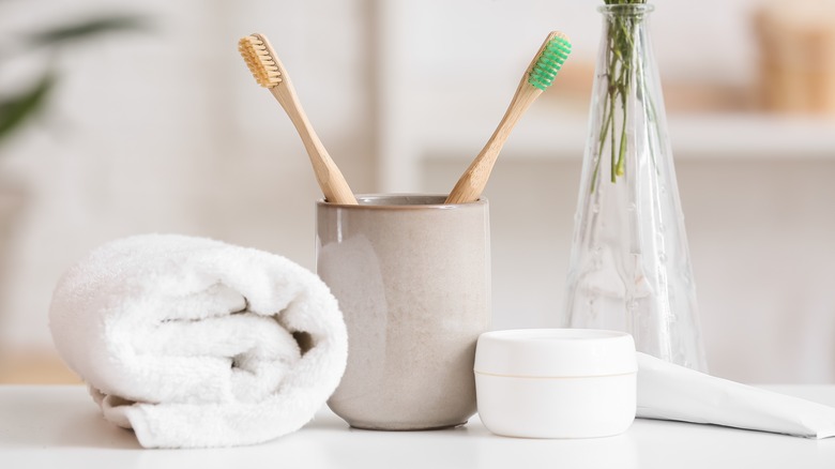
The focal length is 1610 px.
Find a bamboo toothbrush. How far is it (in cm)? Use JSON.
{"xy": [512, 117], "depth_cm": 74.0}
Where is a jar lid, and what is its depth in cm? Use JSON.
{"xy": [556, 352], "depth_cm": 69.7}
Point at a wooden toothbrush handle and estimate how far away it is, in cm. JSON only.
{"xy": [315, 150], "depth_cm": 73.4}
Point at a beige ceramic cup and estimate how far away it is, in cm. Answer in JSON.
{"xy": [408, 306], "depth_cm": 72.0}
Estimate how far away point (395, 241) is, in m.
0.718
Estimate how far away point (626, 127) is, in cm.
78.0
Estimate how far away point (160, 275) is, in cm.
68.6
